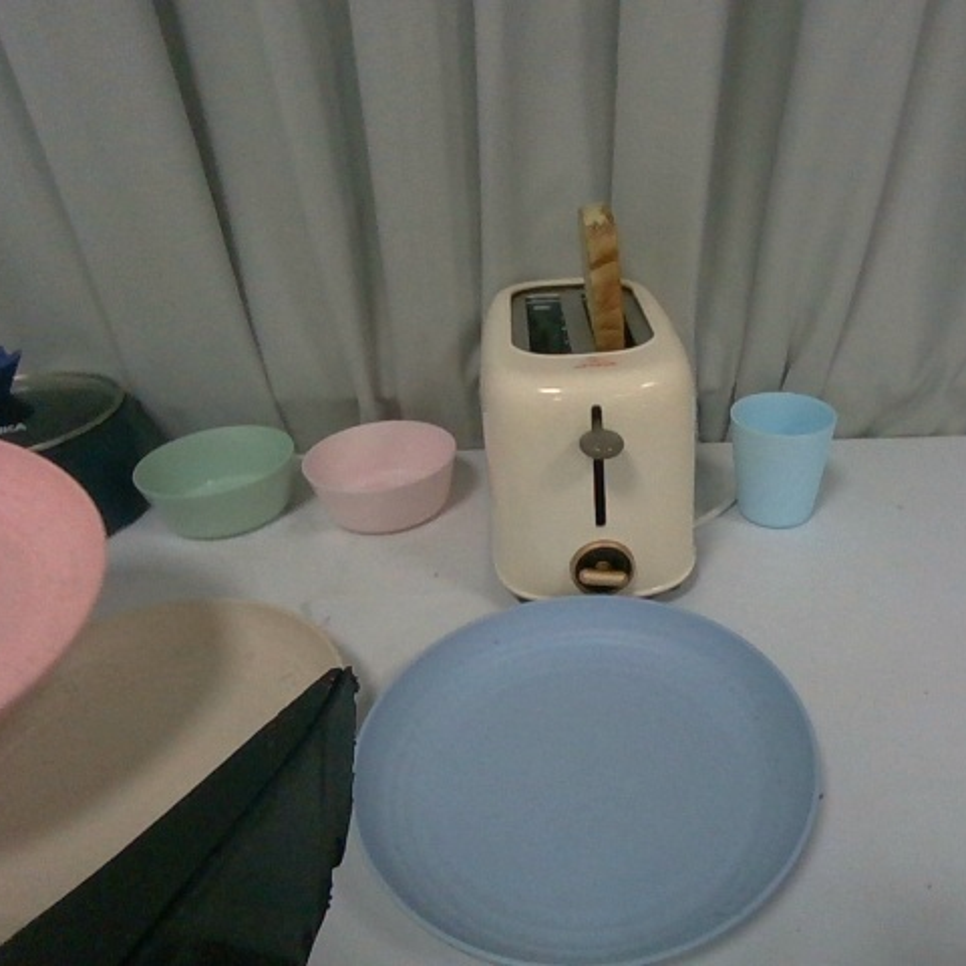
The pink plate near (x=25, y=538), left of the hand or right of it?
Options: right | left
left
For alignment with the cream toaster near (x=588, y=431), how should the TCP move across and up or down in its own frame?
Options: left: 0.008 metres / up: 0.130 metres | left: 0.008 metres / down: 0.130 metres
left: 0.008 metres / down: 0.130 metres
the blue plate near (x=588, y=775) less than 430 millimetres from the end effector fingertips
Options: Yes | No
Yes
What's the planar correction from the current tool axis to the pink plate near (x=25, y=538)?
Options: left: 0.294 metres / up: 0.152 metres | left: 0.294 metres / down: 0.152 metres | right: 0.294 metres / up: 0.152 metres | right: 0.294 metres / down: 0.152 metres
left: 0.294 metres / down: 0.152 metres
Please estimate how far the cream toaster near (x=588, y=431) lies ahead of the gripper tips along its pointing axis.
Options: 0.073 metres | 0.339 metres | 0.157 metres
0.339 metres
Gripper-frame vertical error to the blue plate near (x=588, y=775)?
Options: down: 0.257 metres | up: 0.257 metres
down: 0.257 metres
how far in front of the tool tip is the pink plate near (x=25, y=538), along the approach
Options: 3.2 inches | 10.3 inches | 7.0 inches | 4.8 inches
10.3 inches
